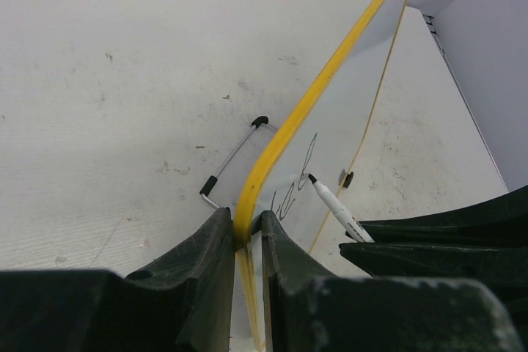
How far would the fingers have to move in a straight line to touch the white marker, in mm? 120 millimeters
